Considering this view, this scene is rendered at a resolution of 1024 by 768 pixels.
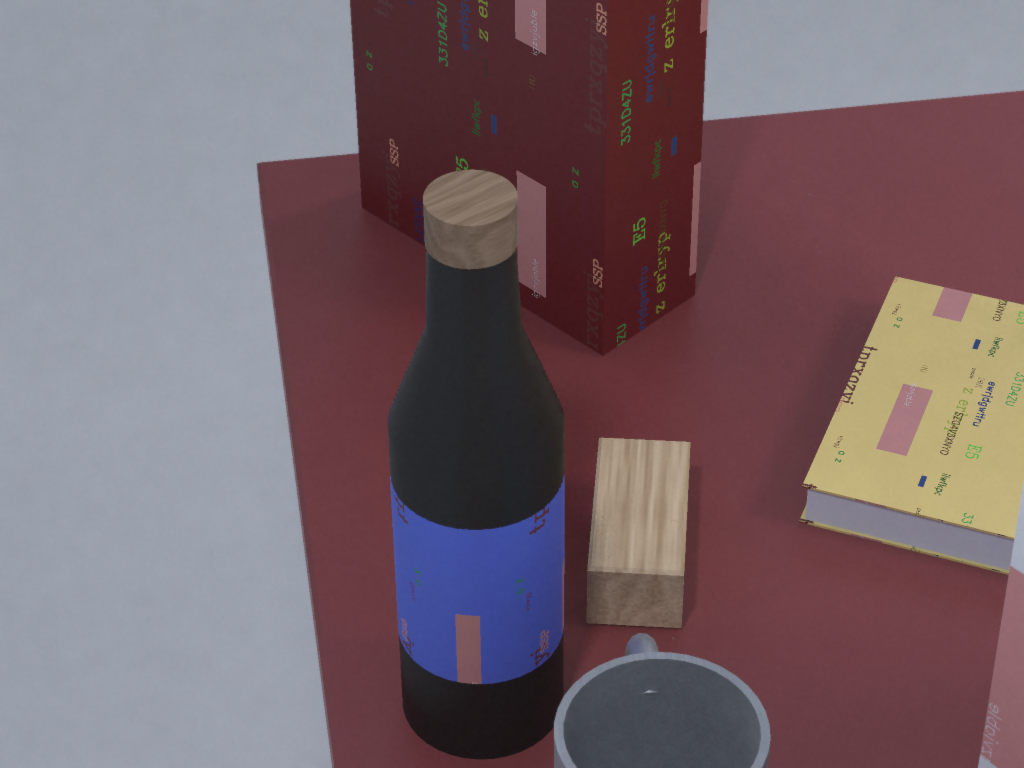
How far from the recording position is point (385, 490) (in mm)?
1060

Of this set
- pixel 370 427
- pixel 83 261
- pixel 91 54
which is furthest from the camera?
pixel 91 54

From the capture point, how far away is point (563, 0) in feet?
3.369

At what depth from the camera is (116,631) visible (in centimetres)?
209.2

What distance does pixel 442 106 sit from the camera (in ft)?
3.677

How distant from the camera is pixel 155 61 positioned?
2.722m

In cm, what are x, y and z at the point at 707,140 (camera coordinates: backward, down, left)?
(-124.5, -11.6, -9.3)

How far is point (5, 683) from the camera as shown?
2050 millimetres

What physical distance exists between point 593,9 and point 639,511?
0.643ft

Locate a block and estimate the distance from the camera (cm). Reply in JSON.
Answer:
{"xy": [638, 533], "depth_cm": 99.5}

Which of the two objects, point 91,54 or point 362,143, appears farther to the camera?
point 91,54

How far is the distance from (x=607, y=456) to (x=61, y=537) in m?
1.224

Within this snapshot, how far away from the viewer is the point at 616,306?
3.648 ft

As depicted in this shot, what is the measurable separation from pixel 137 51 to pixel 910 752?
192.7cm

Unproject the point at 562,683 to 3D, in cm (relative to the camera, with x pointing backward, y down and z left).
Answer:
(-96.1, 11.0, -1.9)

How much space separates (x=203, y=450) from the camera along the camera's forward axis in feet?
7.405

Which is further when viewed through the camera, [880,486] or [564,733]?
[880,486]

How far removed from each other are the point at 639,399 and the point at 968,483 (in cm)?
14.9
